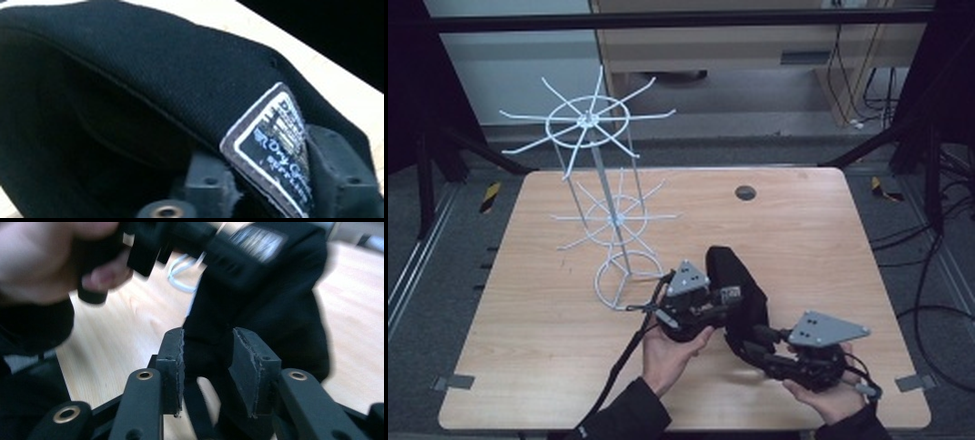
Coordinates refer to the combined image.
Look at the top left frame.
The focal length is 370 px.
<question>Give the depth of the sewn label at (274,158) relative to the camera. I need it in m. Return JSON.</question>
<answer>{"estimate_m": 0.087}</answer>
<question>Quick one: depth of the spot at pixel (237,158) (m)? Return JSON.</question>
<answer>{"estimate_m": 0.083}</answer>
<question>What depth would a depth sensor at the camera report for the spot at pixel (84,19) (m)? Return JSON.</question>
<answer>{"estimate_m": 0.107}</answer>
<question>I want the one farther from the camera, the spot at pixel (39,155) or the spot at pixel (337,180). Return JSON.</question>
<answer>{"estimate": "spot at pixel (39,155)"}</answer>
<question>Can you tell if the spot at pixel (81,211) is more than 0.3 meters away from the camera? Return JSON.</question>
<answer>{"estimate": false}</answer>
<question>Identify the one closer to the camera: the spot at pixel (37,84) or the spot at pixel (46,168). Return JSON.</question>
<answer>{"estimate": "spot at pixel (37,84)"}</answer>
